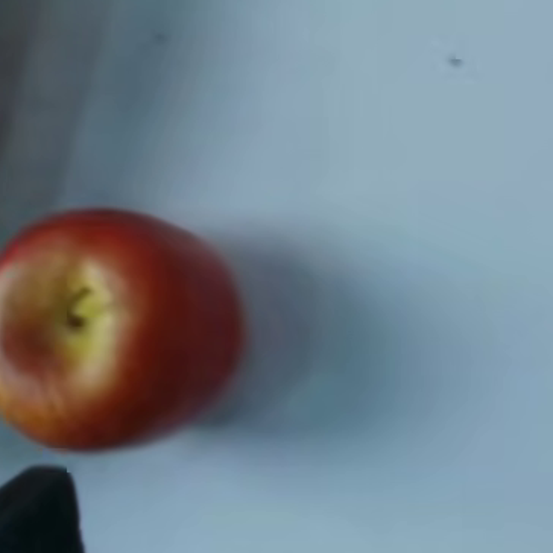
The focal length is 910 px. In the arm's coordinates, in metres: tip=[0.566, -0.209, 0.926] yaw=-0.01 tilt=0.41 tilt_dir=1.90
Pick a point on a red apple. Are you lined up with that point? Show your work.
Red apple: at (104, 328)
Where the gripper would land: (499, 340)
Offset right in the image ≈ -0.113 m
Offset up in the image ≈ 0.010 m
Image right, in the arm's axes = (cos(yaw), sin(yaw)) = (cos(-0.01), sin(-0.01)) = (1.000, -0.010)
Image up, in the arm's axes = (-sin(yaw), cos(yaw)) = (0.010, 1.000)
Move = offset right × image right + offset up × image up = -0.113 × (1.000, -0.010) + 0.010 × (0.010, 1.000) = (-0.113, 0.011) m
Target = tip + move = (0.566, -0.209) + (-0.113, 0.011) = (0.453, -0.198) m
Distance to move = √((-0.113)² + 0.011²) = 0.114 m
Lined up (within 0.02 m)? 0.114 ≥ 0.02, so no
